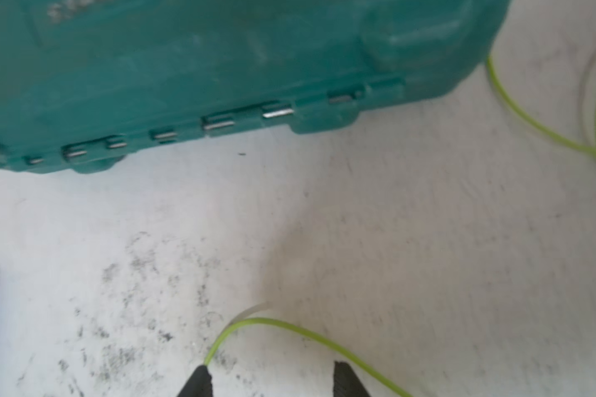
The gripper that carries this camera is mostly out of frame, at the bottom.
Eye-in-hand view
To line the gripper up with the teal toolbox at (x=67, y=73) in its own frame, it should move 7.8 cm left and 8.8 cm up.
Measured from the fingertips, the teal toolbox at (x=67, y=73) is 13.0 cm away.
